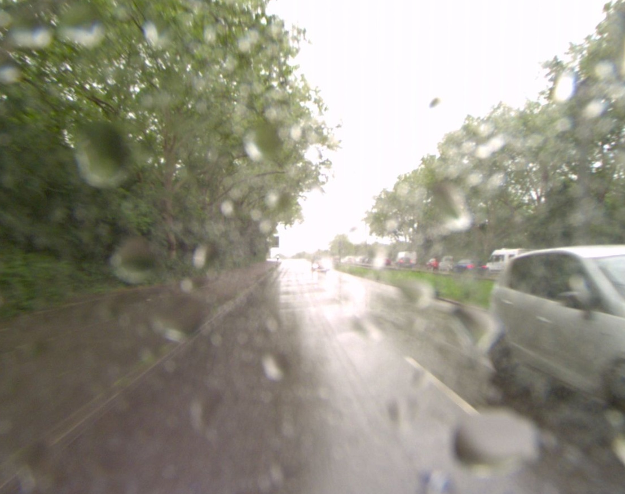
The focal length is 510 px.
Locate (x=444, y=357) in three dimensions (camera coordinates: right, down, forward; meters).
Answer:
(2.08, 1.78, 8.34)

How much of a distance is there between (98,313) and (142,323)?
2.41 metres

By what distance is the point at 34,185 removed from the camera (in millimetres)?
15346

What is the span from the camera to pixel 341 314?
13.9m

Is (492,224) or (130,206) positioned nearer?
(130,206)

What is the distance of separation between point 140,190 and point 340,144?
20.5 metres

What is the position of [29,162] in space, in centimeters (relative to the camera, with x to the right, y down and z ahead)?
(-994, -295, 1745)

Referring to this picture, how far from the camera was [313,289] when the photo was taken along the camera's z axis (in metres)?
24.6

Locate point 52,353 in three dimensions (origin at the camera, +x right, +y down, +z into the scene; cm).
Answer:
(-426, 173, 804)

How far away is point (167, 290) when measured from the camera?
21.8m

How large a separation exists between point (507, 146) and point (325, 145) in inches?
799

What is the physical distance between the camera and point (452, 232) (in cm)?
7560

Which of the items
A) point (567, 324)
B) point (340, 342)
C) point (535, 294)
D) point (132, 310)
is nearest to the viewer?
point (567, 324)

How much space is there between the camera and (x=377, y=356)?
8.46 meters

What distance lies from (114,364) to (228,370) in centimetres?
169

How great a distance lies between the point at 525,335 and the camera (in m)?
5.89

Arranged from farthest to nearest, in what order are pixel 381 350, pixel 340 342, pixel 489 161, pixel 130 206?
pixel 489 161 > pixel 130 206 > pixel 340 342 > pixel 381 350

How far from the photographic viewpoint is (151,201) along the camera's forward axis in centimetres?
2364

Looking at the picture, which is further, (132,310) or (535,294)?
(132,310)

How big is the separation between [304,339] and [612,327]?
6363mm

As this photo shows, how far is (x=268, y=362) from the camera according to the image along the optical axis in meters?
8.13

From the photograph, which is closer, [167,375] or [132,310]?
[167,375]

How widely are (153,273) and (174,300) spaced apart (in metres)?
9.06
